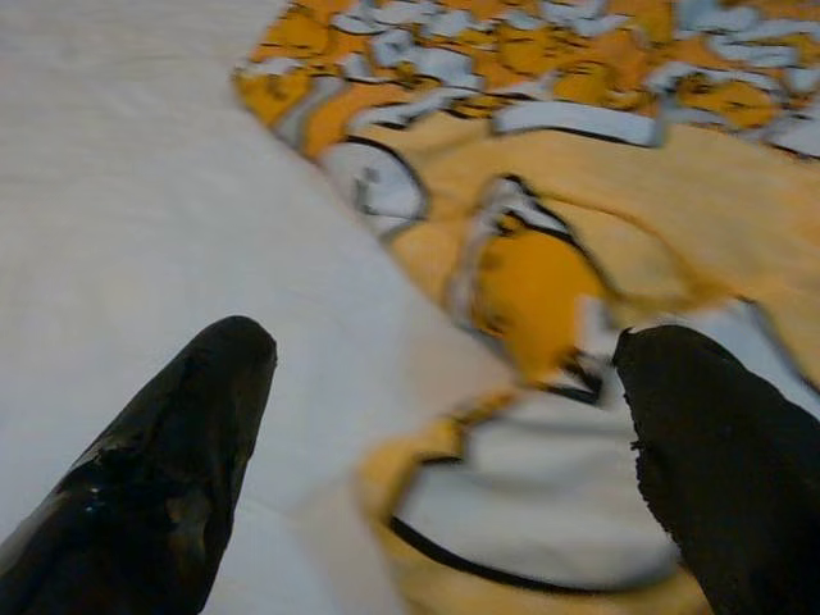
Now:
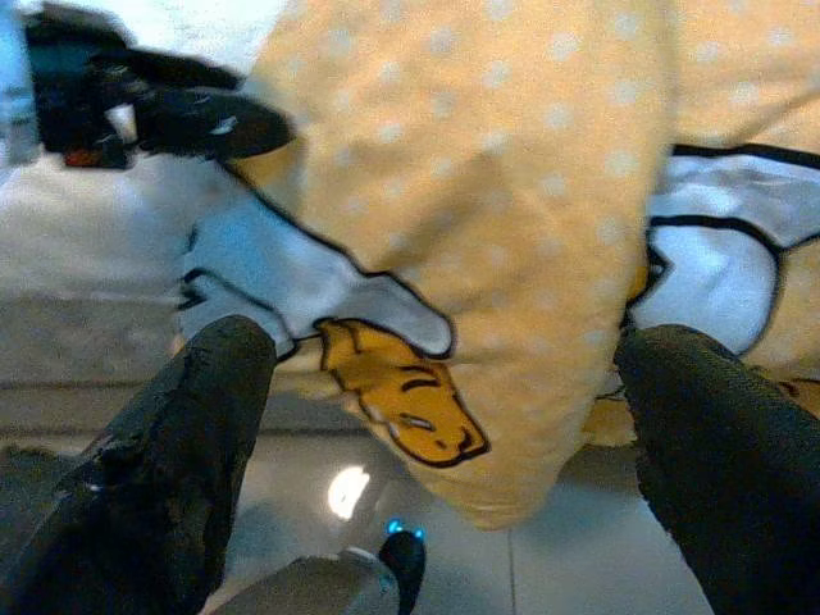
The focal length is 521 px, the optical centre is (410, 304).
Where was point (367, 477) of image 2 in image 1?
out of view
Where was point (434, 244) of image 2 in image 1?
out of view
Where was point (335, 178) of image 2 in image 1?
out of view
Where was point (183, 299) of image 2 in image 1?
out of view
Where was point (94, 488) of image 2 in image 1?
on the gripper
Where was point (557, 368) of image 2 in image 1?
out of view
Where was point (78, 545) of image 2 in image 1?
on the gripper
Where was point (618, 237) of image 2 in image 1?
out of view
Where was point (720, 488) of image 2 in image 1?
on the gripper
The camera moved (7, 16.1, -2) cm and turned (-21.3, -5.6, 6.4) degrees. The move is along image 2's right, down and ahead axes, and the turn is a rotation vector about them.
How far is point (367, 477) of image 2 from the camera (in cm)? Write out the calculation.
In image 1: out of view, so can't triangulate
Estimated depth: about 78.2 cm
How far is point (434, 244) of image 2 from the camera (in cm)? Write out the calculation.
In image 1: out of view, so can't triangulate
Estimated depth: about 25.9 cm
